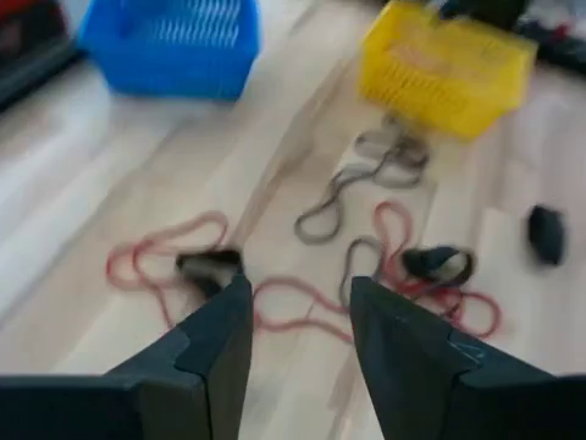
In this picture, how far from the camera is the spot at pixel (44, 38), in cm? 140.9
Give me the depth of the spot at pixel (418, 422). Give it in cm. 7.0
Is the spot at pixel (458, 362) further back in the scene than the spot at pixel (387, 21)? Nope
What's the distance from my viewpoint to the spot at pixel (59, 369), in cm? 22.0
Please report the distance between the lens and the spot at pixel (263, 39). Give it in cm. 45.3
